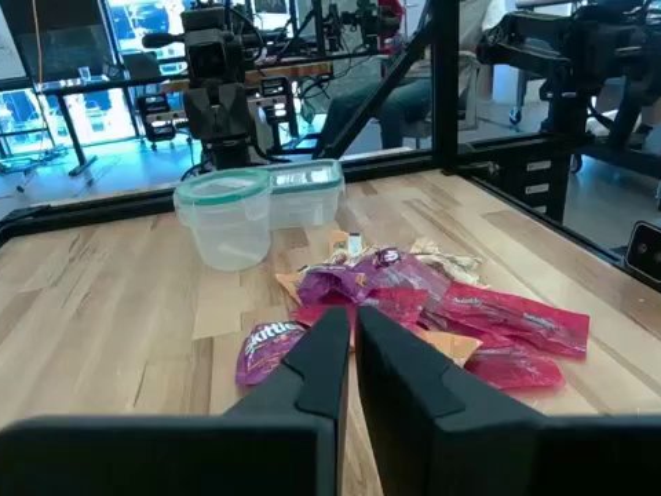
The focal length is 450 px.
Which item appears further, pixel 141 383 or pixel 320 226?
pixel 320 226

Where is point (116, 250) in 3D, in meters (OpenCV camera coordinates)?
(-0.274, 0.003, 0.559)

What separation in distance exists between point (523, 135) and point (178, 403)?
2.306 feet

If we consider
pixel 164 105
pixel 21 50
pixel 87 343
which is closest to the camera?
pixel 87 343

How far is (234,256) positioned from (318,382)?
16.31 inches

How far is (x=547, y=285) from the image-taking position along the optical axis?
374 millimetres

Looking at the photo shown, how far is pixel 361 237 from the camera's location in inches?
19.85

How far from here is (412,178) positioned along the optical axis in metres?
0.682

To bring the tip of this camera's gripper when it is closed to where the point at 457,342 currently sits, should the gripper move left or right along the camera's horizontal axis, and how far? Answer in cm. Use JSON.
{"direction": "right", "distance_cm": 7.2}

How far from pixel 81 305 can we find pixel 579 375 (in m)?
0.431

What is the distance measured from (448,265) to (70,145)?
4.537m

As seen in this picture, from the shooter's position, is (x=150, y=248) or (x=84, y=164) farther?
(x=84, y=164)

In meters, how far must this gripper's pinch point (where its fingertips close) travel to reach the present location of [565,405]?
0.197

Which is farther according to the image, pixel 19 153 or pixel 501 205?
pixel 19 153

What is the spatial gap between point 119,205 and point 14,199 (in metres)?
3.394

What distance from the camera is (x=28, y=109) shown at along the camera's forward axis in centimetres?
379.6

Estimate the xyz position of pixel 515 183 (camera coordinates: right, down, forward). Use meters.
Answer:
(0.311, -0.108, 0.761)

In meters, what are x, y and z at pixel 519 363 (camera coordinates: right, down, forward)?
(0.115, 0.070, 0.273)

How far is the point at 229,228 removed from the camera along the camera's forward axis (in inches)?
17.70

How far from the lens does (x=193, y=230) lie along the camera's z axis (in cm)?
45.4

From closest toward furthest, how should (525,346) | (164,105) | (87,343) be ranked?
(525,346) → (87,343) → (164,105)

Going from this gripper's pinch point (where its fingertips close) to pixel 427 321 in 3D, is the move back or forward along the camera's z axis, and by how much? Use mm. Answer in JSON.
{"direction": "forward", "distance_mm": 202}

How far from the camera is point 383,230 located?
51.8 centimetres

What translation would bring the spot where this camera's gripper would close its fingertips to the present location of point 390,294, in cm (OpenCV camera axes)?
(3.9, 1.5, 23.3)

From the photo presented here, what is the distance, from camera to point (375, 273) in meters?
0.373

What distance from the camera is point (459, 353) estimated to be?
273 mm

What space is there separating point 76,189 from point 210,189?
127.48 inches
